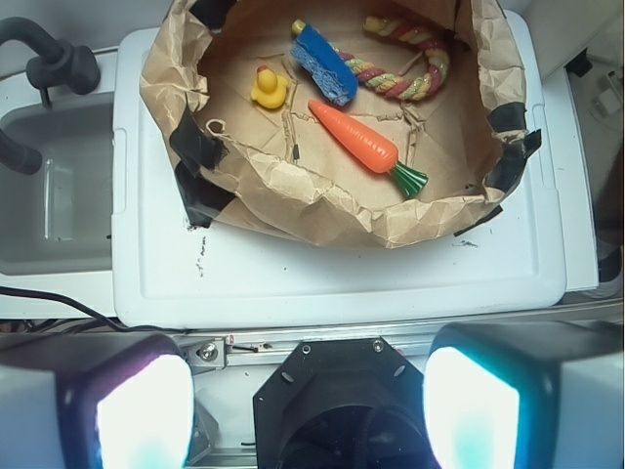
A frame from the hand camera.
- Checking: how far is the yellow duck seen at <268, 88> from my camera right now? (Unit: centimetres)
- The yellow duck seen at <268, 88> sits about 28 centimetres away.
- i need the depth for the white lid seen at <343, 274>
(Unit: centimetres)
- The camera is 29 centimetres from the white lid seen at <343, 274>.
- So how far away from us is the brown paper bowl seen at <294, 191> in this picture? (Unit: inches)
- Close to 7 inches.
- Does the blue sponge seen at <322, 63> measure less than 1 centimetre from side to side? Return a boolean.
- false
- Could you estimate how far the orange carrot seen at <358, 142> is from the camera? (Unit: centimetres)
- 28 centimetres.
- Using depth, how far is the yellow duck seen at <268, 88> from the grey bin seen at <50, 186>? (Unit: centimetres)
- roughly 24 centimetres
